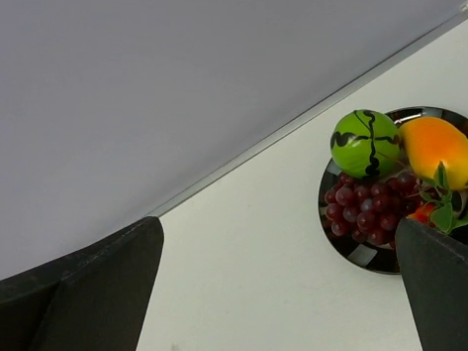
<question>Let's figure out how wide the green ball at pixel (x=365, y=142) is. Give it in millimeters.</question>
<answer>~71 mm</answer>
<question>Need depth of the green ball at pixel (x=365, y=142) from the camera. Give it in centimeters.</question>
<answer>~43.1 cm</answer>
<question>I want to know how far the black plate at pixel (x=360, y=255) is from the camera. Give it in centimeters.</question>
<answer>~45.8 cm</answer>
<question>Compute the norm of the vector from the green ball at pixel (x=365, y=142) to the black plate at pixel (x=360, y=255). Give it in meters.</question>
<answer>~0.134 m</answer>
